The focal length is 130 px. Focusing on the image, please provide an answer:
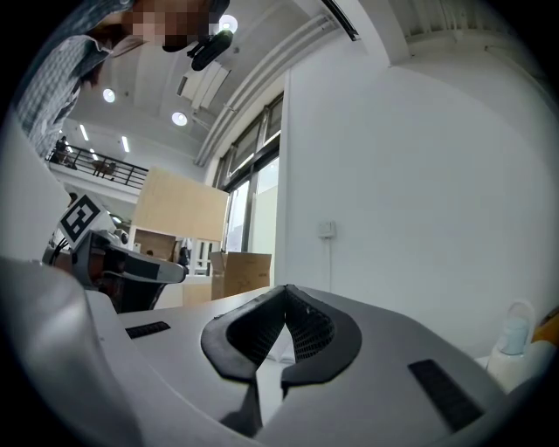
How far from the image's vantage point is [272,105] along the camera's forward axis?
2433 mm

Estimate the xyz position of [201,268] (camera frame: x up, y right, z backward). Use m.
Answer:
(-1.075, -1.954, -2.672)

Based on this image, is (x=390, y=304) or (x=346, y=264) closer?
(x=390, y=304)

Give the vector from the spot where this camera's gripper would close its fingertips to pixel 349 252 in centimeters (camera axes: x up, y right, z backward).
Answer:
(-8.1, 29.0, -43.1)

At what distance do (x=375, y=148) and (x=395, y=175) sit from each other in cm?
18.1

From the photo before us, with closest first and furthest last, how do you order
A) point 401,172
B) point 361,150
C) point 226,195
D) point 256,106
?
point 401,172 < point 361,150 < point 226,195 < point 256,106

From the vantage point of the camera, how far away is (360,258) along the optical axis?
0.500 meters

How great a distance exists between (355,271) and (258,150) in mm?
2248

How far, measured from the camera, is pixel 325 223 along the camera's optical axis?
0.627m

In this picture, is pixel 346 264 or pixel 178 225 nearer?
pixel 346 264

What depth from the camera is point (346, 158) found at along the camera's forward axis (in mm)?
631

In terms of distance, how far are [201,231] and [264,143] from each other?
1.816 metres

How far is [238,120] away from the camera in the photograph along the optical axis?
9.360ft

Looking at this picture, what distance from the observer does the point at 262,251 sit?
1503 mm

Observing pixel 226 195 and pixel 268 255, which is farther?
pixel 226 195

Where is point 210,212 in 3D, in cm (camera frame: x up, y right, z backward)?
(11.4, -88.2, -141.9)

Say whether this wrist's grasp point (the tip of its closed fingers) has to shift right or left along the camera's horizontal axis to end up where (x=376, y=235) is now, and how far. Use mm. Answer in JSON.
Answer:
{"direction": "right", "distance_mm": 378}

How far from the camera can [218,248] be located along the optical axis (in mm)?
1477

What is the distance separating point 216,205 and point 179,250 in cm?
253.8

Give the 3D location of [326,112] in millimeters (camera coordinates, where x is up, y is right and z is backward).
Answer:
(825, 305, -793)

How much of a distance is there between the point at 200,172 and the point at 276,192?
4.592m

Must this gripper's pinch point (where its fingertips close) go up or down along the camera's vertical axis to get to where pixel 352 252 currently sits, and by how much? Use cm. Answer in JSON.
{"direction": "down", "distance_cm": 7.9}

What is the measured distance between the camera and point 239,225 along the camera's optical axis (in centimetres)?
197.7

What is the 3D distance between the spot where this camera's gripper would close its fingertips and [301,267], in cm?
62.8

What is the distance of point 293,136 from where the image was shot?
3.288ft

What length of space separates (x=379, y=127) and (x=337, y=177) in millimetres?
363

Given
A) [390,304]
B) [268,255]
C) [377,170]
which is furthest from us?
[268,255]
